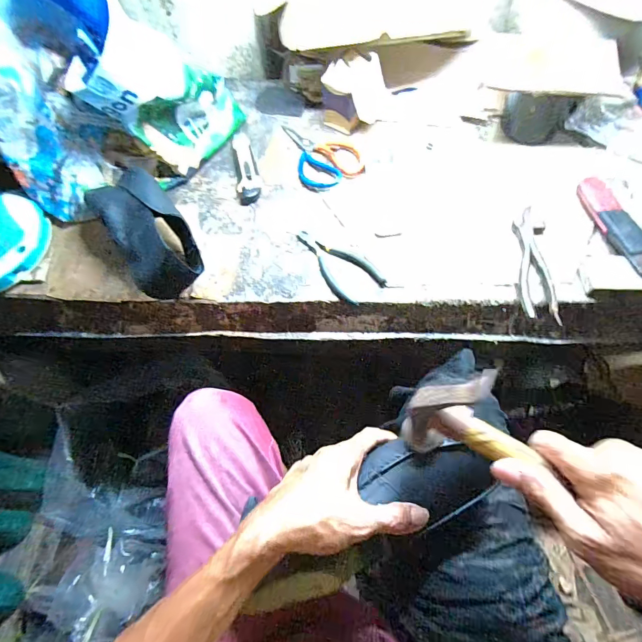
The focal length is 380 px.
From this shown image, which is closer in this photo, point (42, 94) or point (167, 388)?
point (42, 94)

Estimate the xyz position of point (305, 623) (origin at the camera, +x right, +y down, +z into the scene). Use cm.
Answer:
(-1.7, 33.0, 41.4)

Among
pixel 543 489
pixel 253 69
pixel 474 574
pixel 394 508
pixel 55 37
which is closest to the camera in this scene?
pixel 543 489

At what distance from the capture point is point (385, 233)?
574 millimetres

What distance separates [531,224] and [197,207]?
0.508 metres

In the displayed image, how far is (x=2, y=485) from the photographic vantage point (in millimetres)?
744

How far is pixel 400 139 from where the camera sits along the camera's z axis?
2.130ft

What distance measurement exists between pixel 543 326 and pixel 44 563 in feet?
3.345

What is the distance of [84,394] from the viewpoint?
77.4 centimetres

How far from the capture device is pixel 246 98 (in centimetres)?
73.5

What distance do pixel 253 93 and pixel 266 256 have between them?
0.393m

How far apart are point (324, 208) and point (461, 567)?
495 mm

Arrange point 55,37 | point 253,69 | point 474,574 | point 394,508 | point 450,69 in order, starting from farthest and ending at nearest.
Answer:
point 253,69 → point 450,69 → point 55,37 → point 474,574 → point 394,508

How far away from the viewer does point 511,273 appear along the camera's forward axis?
1.691ft

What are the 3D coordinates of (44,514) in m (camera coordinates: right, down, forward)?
(-0.550, 0.385, 0.754)

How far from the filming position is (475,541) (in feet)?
1.270

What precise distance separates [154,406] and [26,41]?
2.301 ft

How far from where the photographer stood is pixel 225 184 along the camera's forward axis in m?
0.637

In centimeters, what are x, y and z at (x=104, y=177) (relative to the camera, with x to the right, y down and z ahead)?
(-34.6, -22.9, 60.5)

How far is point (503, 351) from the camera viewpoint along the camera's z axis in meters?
1.024

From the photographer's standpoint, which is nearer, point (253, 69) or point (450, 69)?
point (450, 69)

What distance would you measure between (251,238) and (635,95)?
69.8cm

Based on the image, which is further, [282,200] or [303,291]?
[282,200]
